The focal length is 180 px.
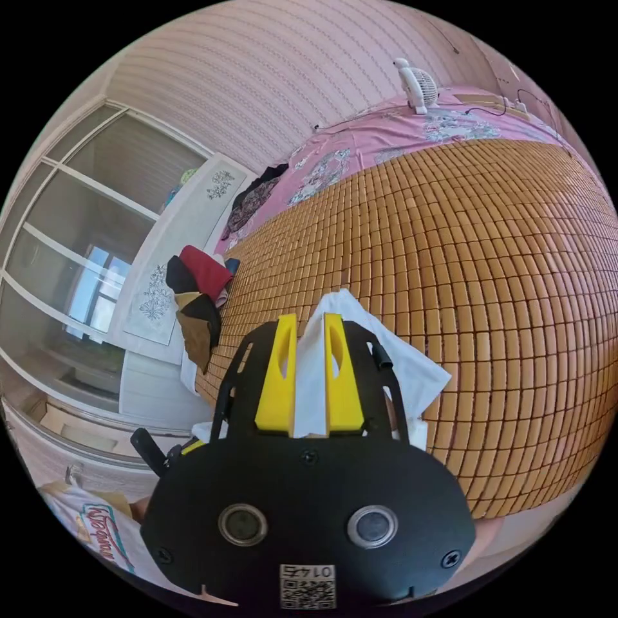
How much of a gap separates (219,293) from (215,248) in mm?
732

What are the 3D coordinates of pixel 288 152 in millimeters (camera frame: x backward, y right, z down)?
(-1216, -187, -1433)

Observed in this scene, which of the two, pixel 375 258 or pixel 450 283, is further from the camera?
pixel 375 258

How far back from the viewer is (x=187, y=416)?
1085 millimetres

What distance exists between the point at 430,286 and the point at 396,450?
271mm

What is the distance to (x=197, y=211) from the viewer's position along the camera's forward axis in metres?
1.10

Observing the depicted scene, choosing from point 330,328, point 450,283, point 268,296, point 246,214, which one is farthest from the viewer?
point 246,214

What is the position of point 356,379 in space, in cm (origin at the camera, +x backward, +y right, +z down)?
(-7.3, 2.1, 2.8)

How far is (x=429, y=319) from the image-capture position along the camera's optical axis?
0.749 ft

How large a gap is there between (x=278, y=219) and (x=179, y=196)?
106.5cm

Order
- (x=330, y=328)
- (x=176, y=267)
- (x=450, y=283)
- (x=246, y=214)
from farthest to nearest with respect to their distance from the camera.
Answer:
(x=246, y=214), (x=176, y=267), (x=450, y=283), (x=330, y=328)

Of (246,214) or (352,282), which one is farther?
(246,214)

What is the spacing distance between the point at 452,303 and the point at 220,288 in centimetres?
73.1

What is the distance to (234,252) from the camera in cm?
91.5

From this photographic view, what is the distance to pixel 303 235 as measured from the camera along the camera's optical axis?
522 mm

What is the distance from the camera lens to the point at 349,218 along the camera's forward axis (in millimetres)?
416

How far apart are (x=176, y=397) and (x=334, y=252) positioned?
1435mm

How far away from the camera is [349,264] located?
36.8 centimetres

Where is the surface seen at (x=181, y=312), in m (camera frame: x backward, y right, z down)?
(-0.704, -0.580, -0.005)

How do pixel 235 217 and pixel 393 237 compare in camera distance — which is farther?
pixel 235 217

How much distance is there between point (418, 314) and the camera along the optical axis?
24.3 cm

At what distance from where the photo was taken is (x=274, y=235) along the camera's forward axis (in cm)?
64.7

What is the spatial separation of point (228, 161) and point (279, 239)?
152.4 cm
